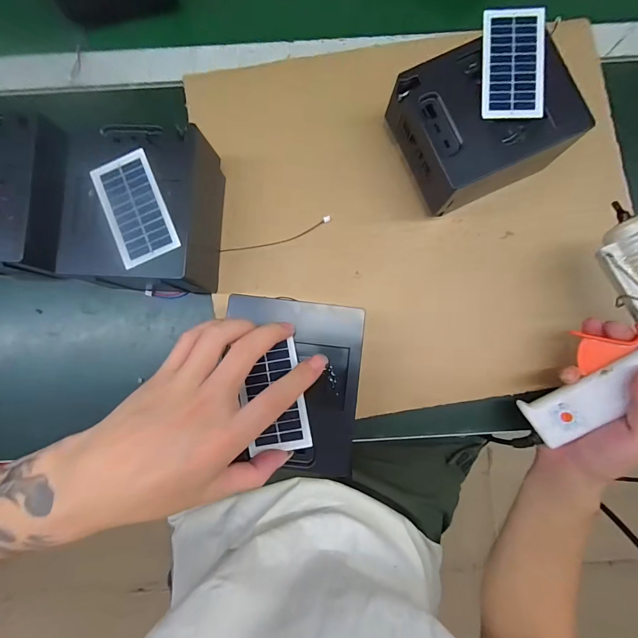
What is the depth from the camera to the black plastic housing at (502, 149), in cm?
33.3
